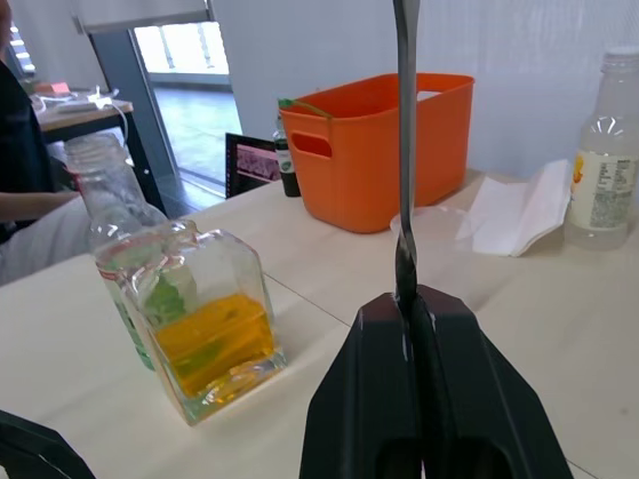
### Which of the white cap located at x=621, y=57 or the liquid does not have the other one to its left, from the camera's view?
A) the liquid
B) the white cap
A

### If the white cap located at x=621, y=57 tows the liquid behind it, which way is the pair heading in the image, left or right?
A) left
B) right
B

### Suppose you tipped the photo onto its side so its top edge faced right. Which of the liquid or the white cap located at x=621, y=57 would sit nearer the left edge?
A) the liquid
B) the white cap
A

